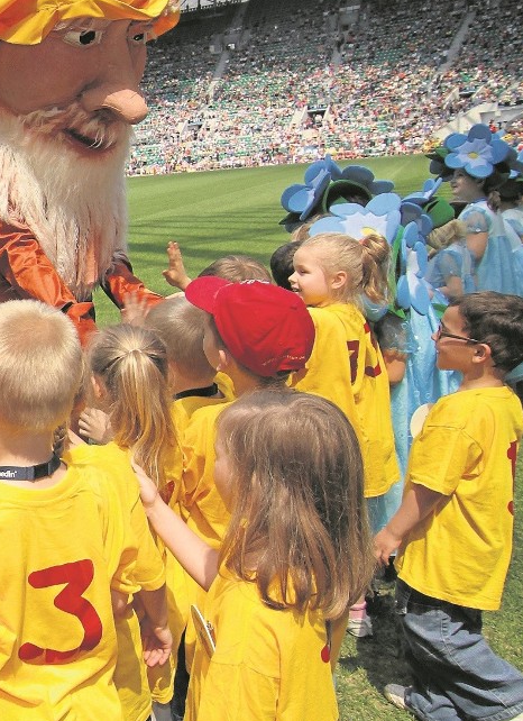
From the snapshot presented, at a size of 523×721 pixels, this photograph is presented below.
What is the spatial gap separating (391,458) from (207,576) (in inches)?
50.9

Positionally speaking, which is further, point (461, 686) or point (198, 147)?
point (198, 147)

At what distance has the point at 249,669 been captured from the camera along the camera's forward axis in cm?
131

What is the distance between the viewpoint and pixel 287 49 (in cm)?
3902

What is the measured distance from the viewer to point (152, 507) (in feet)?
5.36

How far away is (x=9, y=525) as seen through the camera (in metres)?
1.28

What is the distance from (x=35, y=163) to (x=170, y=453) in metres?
1.23

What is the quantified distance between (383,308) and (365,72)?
1394 inches

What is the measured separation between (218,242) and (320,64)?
29.5 metres

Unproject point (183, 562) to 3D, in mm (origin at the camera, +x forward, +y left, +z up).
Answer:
(1637, 169, -435)

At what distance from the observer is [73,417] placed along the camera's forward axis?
1.92 metres

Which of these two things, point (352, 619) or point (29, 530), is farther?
point (352, 619)

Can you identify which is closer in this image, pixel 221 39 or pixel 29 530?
pixel 29 530

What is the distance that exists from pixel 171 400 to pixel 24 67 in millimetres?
1363

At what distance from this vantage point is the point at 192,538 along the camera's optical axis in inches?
65.4

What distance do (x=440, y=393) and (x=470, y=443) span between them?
1519 mm

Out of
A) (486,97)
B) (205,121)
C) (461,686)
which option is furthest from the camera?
(205,121)

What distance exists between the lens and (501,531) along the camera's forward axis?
224 cm

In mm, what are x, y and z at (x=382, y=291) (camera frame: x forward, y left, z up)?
(2810, -449, 258)

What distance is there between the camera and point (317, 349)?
2444 mm

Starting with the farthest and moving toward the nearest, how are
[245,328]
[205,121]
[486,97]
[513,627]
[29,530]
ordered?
[205,121] → [486,97] → [513,627] → [245,328] → [29,530]

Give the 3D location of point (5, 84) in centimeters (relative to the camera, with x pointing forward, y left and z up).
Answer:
(249, 87, 94)

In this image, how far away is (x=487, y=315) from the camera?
7.28 ft
